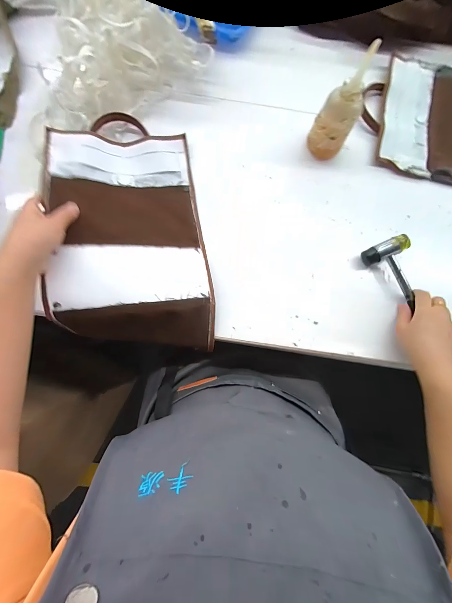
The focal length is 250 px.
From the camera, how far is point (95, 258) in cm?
35.3

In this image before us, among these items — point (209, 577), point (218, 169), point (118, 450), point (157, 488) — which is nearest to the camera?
point (209, 577)

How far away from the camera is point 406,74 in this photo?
49.7cm

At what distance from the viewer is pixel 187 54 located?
0.46 m

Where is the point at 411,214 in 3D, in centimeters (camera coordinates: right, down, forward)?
(34.5, -16.1, 46.9)

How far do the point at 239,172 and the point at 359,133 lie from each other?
23.8 cm

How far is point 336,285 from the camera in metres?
0.43

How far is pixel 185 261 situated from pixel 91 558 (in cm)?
33.0

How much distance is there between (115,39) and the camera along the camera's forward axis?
39.9cm

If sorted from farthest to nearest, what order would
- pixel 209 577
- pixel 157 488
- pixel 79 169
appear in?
pixel 79 169
pixel 157 488
pixel 209 577

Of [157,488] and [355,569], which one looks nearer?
[355,569]

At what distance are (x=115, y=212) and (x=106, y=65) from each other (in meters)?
0.25

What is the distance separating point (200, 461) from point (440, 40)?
35.08 inches

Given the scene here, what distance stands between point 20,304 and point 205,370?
0.29 meters

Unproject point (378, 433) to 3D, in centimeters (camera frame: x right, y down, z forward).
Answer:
(35.1, 30.5, 58.2)

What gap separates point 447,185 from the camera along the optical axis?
1.562ft

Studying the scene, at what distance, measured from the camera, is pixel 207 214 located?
0.45 m

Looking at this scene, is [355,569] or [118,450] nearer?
[355,569]

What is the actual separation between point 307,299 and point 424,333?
0.17 metres

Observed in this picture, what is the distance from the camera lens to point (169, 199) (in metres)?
0.44

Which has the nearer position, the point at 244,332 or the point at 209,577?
the point at 209,577

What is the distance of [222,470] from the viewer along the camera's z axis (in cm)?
18.6

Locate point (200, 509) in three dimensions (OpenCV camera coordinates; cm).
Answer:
(-1.6, 13.3, 16.1)
